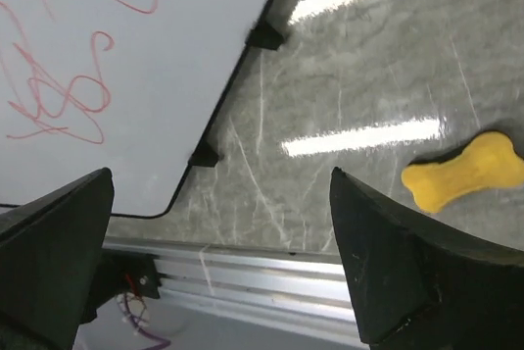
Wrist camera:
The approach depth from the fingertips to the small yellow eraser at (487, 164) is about 6 centimetres.
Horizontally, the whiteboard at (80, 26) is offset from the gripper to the left.
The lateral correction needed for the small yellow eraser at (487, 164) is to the right.
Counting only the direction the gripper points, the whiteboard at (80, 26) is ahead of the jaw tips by 16 centimetres.
